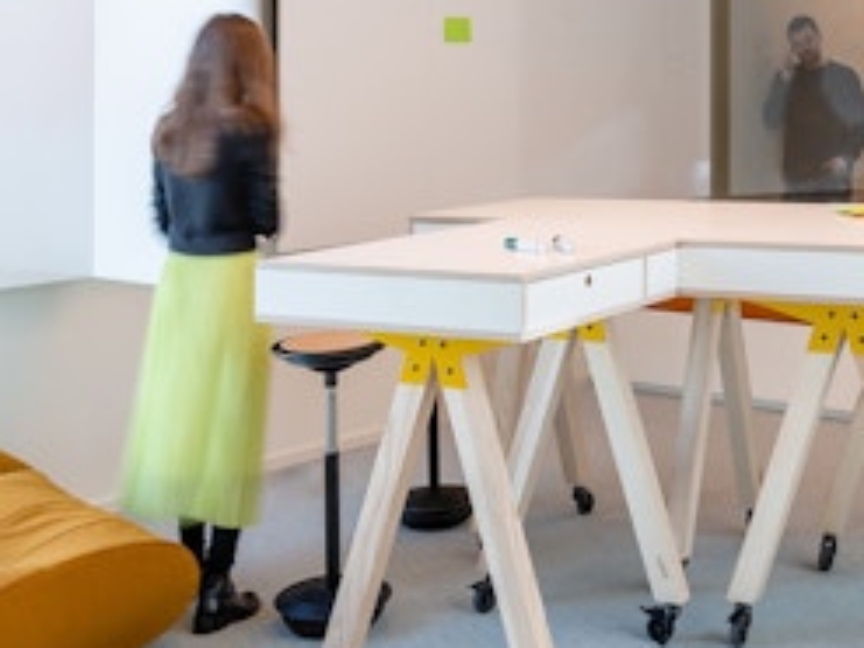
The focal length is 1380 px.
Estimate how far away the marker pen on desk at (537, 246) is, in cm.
316.0
